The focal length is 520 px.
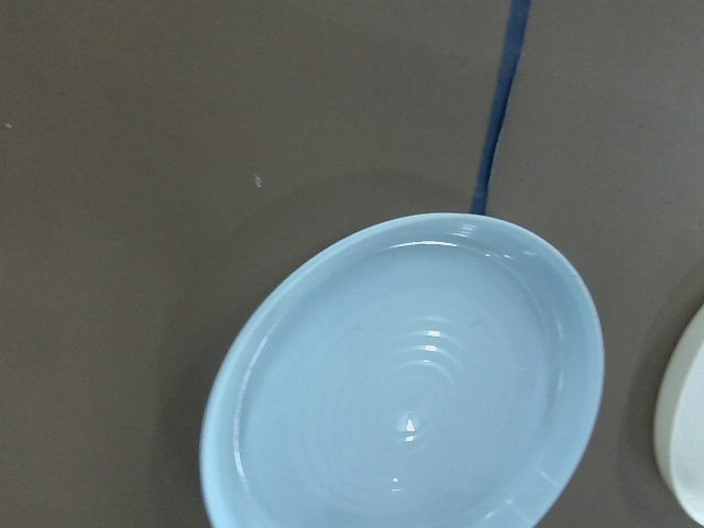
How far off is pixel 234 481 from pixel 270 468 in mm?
15

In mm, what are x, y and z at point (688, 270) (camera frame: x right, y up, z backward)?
(183, 2, -281)

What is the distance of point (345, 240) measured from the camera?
0.191 m

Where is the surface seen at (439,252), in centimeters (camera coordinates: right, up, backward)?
(3.6, 0.9, -21.4)

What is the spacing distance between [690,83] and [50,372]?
311 millimetres

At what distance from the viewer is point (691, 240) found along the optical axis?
0.277 meters

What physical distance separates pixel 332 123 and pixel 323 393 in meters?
0.108

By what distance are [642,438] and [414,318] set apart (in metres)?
0.178

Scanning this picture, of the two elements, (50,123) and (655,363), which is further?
(655,363)

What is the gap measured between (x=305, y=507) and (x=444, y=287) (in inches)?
4.41

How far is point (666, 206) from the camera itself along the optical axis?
0.873 ft

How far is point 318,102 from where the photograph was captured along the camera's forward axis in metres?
0.197

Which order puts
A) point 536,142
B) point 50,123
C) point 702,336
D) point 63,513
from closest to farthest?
1. point 50,123
2. point 63,513
3. point 536,142
4. point 702,336

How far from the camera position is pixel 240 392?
19.4cm

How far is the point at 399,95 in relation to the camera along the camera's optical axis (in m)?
0.207

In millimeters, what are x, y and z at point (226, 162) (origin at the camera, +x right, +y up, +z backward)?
(-46, 41, -190)

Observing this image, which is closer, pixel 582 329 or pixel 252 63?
pixel 252 63

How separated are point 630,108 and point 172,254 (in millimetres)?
218

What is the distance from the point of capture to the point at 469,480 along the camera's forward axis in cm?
24.9

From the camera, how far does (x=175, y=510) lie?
21.2cm

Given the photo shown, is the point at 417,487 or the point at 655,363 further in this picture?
the point at 655,363

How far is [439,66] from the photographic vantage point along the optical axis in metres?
0.209

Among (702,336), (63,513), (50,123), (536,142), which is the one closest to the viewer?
(50,123)
